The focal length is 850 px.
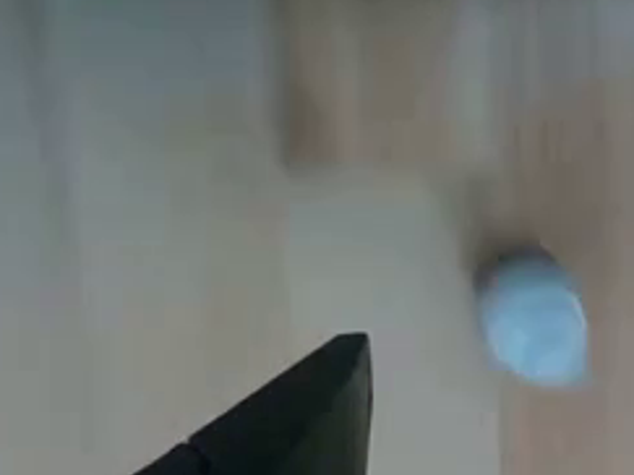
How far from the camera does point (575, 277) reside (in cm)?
17.9

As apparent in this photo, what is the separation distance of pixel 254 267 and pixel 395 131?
0.137 feet

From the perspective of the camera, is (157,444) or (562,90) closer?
(562,90)

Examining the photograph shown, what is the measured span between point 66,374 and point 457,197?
93 millimetres

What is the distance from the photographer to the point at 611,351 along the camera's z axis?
0.18 metres

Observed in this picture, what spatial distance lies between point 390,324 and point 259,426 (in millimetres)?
107

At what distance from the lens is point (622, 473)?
0.19 meters

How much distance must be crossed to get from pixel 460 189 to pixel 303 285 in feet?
0.13

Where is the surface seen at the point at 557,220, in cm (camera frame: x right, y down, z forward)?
(5.1, -0.4, 17.6)

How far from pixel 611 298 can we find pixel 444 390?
0.138 ft

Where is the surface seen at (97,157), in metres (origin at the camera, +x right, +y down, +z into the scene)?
(-0.044, -0.016, 0.183)

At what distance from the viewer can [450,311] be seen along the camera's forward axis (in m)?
0.18

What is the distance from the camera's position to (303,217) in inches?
7.15

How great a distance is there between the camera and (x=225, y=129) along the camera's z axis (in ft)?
0.59

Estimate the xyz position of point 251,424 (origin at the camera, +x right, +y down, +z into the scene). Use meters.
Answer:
(-0.006, 0.017, 0.082)

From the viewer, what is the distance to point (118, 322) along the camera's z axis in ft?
0.63

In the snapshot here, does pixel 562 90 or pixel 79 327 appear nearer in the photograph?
pixel 562 90

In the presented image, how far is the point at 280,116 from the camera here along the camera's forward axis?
0.18 meters

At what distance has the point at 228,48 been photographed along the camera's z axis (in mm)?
175

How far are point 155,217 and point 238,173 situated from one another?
2.0cm
